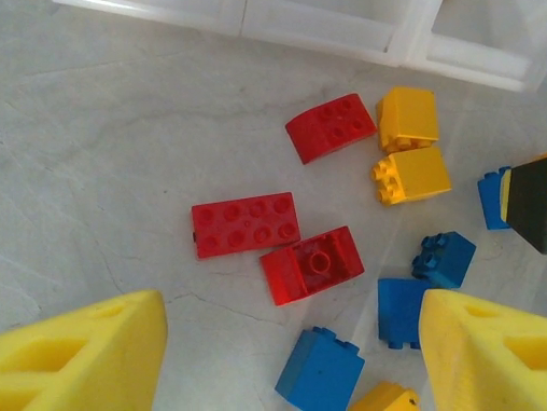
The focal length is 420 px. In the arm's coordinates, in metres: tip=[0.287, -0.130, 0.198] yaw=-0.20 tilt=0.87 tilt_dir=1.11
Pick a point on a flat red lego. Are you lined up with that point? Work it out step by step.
Flat red lego: at (243, 223)
Where the gripper would land if lowered vertically: (206, 317)
Offset right in the picture ≈ 0.018 m
Offset up in the picture ≈ 0.054 m
Picture right, in the arm's axes = (cos(yaw), sin(yaw)) = (cos(-0.20), sin(-0.20)) = (0.980, -0.199)
Picture up, in the arm's axes = (-sin(yaw), cos(yaw)) = (0.199, 0.980)
Move = offset right × picture right + offset up × picture up = 0.018 × (0.980, -0.199) + 0.054 × (0.199, 0.980) = (0.028, 0.049) m
Target = tip + move = (0.287, -0.130) + (0.028, 0.049) = (0.315, -0.081) m
Length of the move = √(0.028² + 0.049²) = 0.056 m
Lined up (within 0.02 m)? 0.056 ≥ 0.02, so no
